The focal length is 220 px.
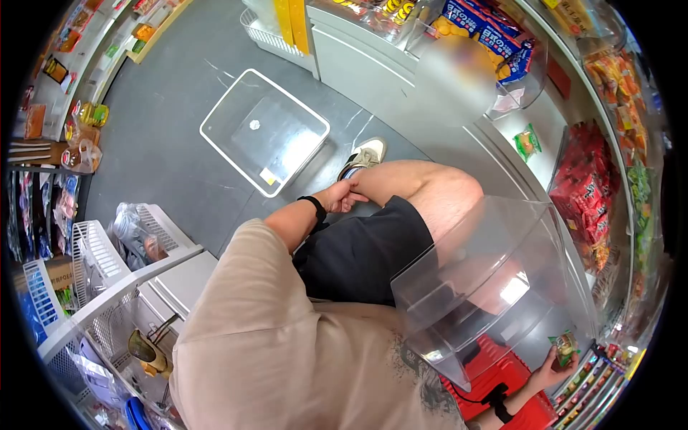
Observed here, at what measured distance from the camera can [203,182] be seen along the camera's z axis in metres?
0.82

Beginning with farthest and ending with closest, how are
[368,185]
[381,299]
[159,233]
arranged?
[159,233]
[368,185]
[381,299]

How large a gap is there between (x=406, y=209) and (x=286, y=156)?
0.55 meters

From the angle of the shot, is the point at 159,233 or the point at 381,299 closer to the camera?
the point at 381,299

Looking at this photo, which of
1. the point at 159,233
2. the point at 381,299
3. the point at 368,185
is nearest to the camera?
the point at 381,299

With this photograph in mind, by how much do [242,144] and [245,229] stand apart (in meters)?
0.61

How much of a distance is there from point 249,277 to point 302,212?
0.794 ft

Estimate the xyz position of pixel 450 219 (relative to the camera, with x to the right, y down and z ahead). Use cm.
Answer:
(18.2, 2.4, 33.9)

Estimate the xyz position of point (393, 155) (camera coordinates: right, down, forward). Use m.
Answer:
(0.199, -0.192, 0.821)

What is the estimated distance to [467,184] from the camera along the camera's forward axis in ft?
1.17

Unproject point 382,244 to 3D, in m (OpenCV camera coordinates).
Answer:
(0.069, 0.068, 0.373)

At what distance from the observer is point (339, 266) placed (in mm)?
385

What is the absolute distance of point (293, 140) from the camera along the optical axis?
0.79m

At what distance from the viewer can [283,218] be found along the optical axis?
1.284ft

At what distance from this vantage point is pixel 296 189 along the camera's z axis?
0.83 meters

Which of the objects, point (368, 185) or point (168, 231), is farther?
point (168, 231)

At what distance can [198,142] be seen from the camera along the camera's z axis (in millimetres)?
832

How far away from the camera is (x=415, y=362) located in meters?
0.22

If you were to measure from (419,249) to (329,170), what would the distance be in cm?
55.7

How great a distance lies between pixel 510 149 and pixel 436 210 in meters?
0.27

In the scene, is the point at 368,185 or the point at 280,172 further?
the point at 280,172

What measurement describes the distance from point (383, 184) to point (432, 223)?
17.0 centimetres

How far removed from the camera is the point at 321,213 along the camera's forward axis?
0.51 meters
